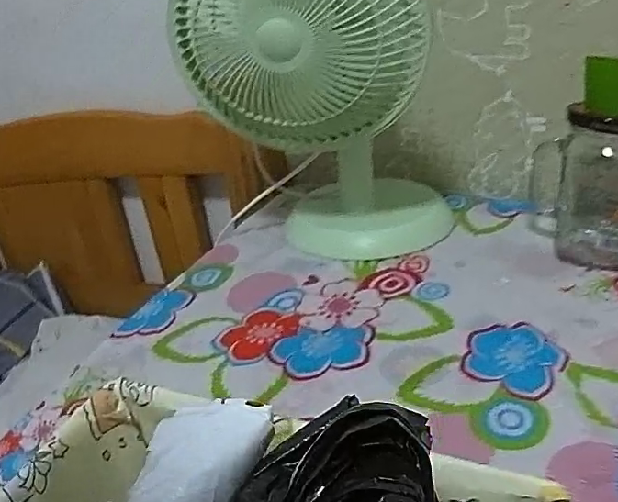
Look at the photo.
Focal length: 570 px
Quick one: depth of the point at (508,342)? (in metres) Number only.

0.385

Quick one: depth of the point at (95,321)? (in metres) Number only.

0.642

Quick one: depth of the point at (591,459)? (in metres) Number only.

0.278

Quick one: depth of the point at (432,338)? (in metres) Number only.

0.402

